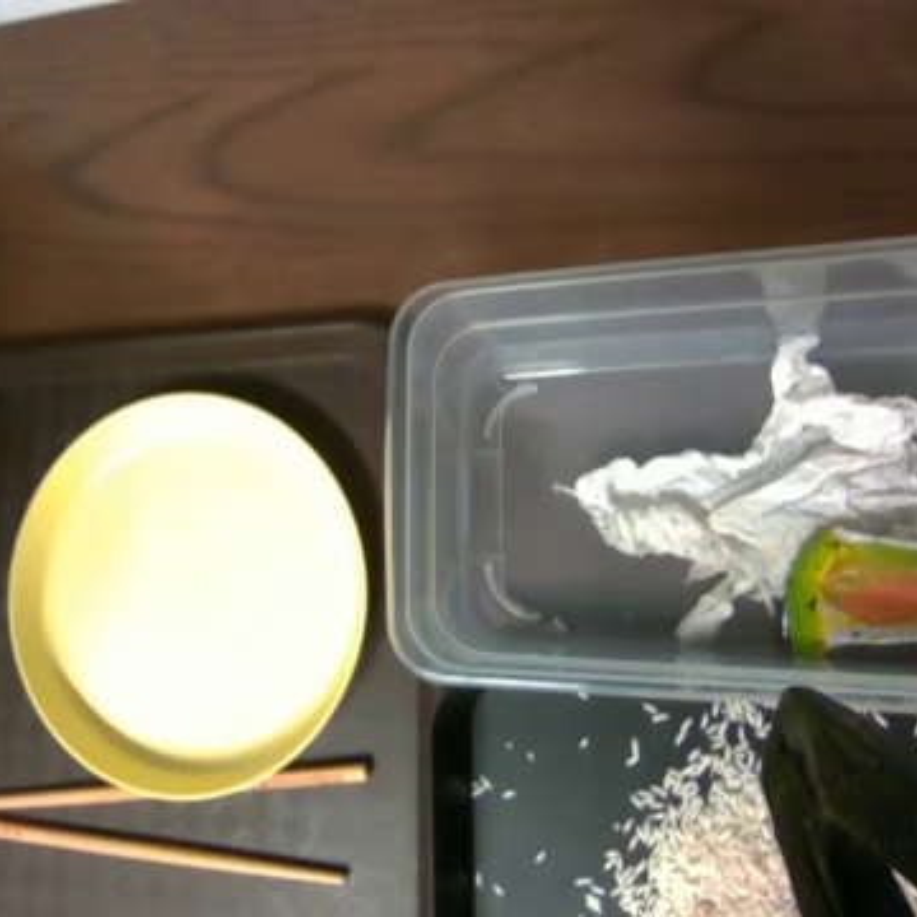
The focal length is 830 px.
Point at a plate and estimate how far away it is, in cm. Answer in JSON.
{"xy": [187, 571], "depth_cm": 40.4}
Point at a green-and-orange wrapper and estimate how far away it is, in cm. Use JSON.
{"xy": [882, 589], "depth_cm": 28.7}
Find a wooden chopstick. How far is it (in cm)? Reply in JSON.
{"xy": [67, 839], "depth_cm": 40.2}
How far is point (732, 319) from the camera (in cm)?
31.9
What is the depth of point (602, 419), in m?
0.35
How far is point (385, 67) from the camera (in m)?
0.41
